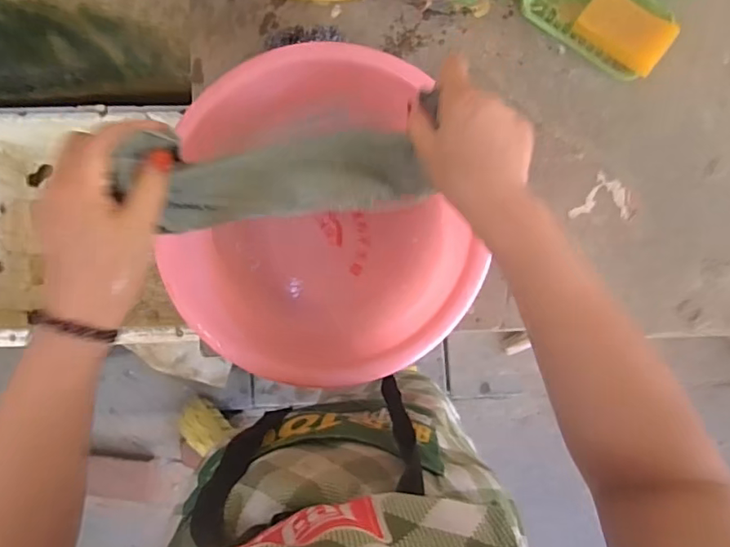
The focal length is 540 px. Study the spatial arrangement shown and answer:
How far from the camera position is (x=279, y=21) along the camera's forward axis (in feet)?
2.255

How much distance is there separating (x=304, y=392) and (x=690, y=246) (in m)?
1.028

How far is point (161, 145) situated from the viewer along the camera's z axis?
396 millimetres

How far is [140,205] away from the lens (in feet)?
1.224

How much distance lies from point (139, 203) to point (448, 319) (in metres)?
0.319

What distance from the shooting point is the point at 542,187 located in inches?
26.07

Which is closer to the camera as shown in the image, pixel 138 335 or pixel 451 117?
pixel 451 117

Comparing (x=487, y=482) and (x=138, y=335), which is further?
(x=138, y=335)

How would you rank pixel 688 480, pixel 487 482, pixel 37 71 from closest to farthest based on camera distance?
pixel 688 480, pixel 487 482, pixel 37 71

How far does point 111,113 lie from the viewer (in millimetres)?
1070

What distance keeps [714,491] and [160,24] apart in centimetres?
92.3

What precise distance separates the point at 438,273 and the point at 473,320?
0.081m

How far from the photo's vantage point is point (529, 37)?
0.669 meters

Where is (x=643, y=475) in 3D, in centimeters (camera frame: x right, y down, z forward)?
(17.2, 12.4, 33.4)

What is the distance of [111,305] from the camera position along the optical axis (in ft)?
1.148

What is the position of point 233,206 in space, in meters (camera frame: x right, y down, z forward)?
(-0.110, -0.057, 0.455)

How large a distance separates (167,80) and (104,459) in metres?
1.065

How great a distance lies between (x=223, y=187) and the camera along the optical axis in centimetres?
44.5

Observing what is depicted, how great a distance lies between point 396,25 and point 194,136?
0.303m

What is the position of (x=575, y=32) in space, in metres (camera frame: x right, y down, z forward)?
(0.258, -0.296, 0.666)

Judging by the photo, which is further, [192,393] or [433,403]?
[192,393]

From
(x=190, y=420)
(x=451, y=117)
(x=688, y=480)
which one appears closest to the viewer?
(x=688, y=480)

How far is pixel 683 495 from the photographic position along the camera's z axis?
32.0cm
